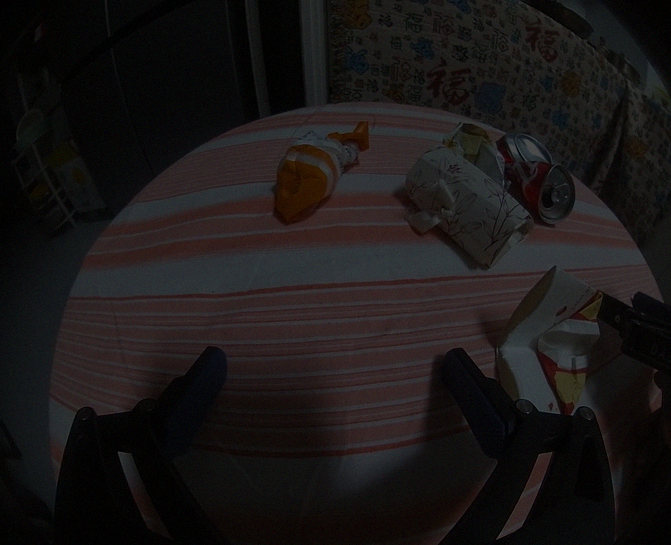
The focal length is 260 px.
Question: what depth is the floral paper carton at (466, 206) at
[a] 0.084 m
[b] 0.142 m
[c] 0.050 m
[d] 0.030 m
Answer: [b] 0.142 m

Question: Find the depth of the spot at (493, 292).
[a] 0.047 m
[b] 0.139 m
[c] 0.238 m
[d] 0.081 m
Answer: [b] 0.139 m

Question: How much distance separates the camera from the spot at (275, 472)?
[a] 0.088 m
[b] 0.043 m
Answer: [a] 0.088 m

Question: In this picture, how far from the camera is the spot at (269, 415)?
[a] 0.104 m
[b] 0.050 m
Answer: [a] 0.104 m

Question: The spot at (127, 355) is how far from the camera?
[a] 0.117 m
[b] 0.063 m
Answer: [a] 0.117 m

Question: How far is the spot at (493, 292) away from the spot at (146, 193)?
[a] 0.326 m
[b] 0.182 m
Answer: [a] 0.326 m

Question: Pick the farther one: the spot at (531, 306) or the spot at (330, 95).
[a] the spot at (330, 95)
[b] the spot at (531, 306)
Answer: [a] the spot at (330, 95)

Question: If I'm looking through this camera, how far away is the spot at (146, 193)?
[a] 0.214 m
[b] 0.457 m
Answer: [a] 0.214 m

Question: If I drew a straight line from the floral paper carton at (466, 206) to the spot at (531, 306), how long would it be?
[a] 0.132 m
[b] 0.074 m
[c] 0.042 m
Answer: [b] 0.074 m

